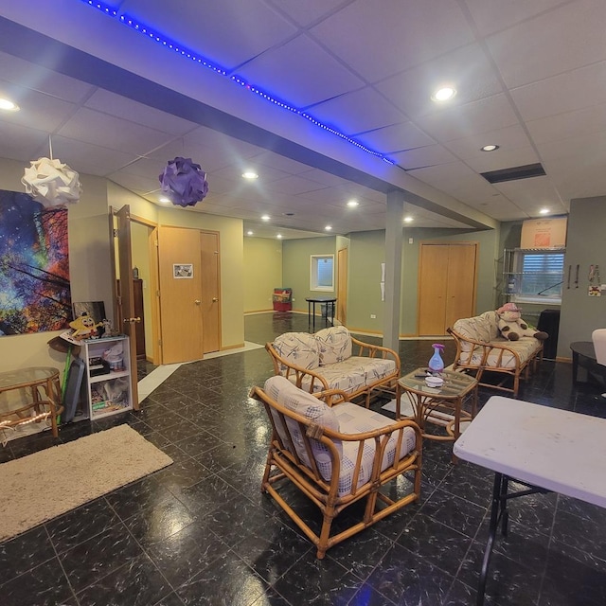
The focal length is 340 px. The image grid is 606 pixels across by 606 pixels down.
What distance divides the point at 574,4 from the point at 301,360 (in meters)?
2.99

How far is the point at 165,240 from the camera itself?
17.1 feet

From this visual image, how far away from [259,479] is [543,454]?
179 cm

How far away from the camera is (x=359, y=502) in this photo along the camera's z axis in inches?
86.3

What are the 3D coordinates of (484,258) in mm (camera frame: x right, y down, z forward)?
(3839, -952, 7281)

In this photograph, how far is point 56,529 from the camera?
6.53 ft

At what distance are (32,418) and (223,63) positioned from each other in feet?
10.9

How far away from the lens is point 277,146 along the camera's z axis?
8.16ft

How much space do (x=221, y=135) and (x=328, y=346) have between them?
2.32 metres

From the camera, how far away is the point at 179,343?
5.44 m

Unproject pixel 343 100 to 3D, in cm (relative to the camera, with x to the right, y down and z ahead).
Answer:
(26, -133, 226)

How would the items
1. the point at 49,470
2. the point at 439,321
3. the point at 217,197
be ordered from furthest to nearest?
the point at 439,321, the point at 217,197, the point at 49,470

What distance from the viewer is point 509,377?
483cm

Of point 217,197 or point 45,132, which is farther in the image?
point 217,197

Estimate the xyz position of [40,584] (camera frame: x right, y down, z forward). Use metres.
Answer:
(-1.26, 1.35, 1.65)

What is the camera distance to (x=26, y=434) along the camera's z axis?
10.1 ft

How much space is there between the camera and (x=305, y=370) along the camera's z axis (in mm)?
2979

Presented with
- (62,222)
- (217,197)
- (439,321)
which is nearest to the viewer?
(62,222)

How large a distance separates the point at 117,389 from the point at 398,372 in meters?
3.05

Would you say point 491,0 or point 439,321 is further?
point 439,321

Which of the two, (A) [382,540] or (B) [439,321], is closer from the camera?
(A) [382,540]

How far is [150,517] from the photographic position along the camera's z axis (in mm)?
2076

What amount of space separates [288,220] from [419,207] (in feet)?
8.23
